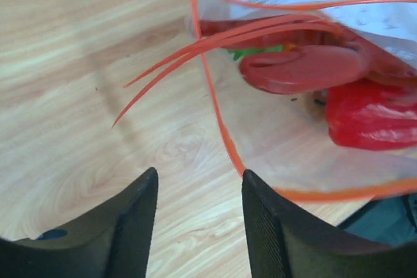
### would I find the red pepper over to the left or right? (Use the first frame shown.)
Right.

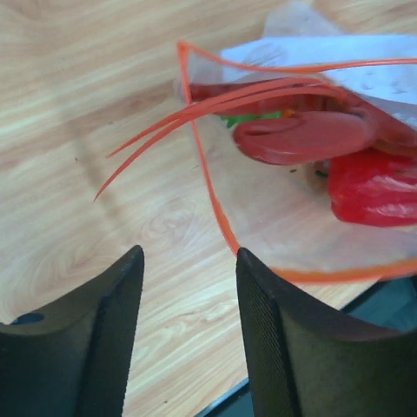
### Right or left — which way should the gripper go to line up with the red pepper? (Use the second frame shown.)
Right.

